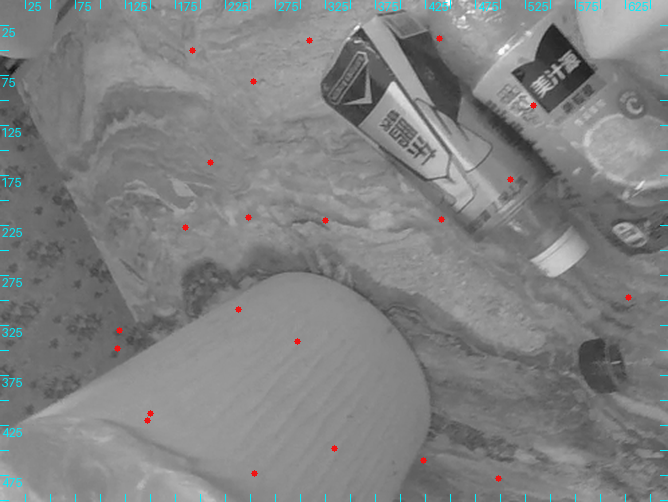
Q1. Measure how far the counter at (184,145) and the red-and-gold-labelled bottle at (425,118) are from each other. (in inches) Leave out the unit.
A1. 11.8

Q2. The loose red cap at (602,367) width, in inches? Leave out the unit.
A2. 1.1

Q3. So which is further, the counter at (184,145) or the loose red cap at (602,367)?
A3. counter

